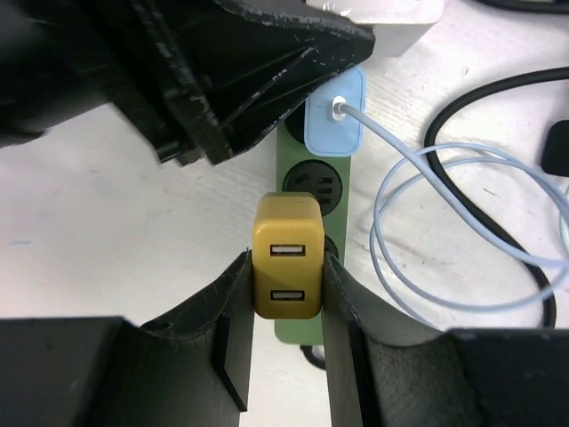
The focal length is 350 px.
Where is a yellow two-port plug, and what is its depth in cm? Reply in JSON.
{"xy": [289, 227], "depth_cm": 12.4}
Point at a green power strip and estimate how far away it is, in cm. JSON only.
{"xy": [291, 156], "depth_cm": 21.1}
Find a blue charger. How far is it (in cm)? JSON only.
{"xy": [329, 138], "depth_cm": 16.8}
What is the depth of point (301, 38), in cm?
12.3
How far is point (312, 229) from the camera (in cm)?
12.4
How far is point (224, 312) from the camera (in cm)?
8.4
